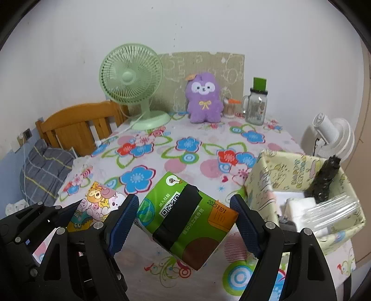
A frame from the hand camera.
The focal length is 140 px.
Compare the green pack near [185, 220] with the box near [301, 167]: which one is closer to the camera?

Looks like the green pack.

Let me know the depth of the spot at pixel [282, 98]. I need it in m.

I'd say 0.539 metres.

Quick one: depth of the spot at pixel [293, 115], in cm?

57.8 centimetres, roughly.

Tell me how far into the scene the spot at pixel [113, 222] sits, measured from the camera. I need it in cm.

The camera is 7.5 centimetres from the spot at pixel [113, 222].

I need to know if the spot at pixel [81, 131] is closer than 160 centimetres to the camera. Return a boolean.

True

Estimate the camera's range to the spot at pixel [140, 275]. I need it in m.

Around 0.148 metres.

